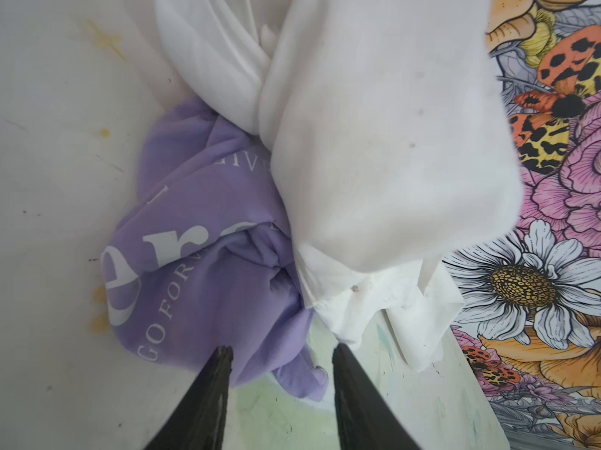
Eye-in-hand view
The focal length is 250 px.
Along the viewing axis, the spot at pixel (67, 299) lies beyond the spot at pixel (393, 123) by 0.022 metres.
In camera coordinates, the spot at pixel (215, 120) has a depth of 0.126 metres.
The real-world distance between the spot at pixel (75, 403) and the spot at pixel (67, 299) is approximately 0.038 metres.
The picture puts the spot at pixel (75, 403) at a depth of 0.097 metres.
